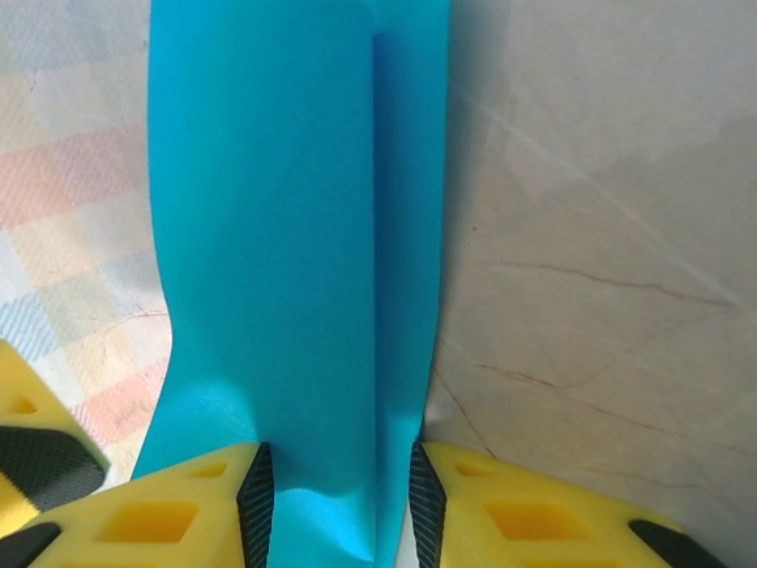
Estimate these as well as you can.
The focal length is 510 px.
Measure the gap from the fingertips to the paper @ 274,221.
A. 28 mm
B. 48 mm
C. 17 mm
B
